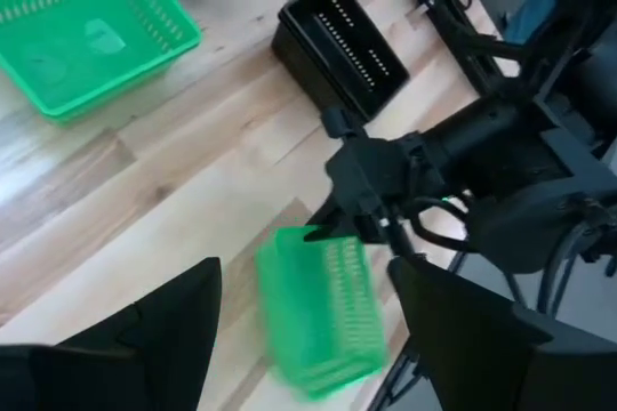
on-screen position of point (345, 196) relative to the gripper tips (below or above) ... Above.
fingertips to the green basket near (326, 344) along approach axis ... 23.1 cm.
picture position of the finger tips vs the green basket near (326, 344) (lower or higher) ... Higher.
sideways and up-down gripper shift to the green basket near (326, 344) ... 4.4 cm to the right / 21.9 cm down.
